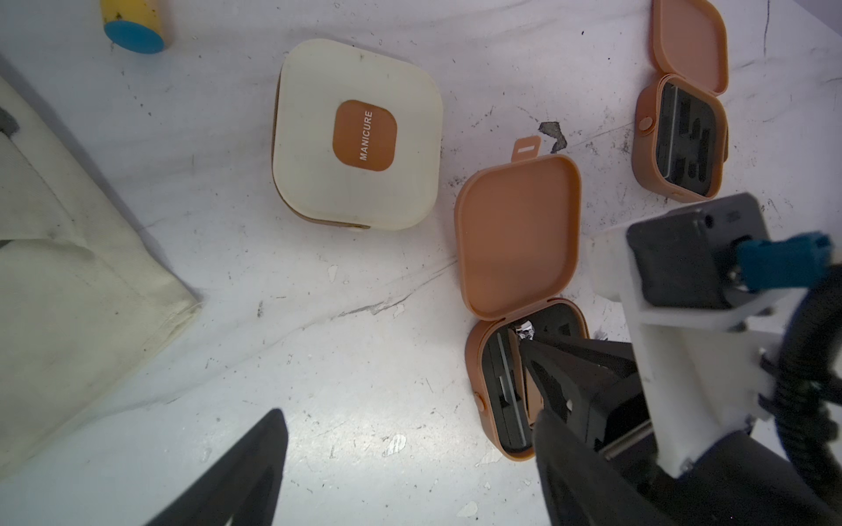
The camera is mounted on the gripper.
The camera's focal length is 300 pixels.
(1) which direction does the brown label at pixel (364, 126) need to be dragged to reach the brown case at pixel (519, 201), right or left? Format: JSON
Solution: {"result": "right"}
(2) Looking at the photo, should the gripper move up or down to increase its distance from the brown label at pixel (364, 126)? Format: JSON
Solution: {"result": "down"}
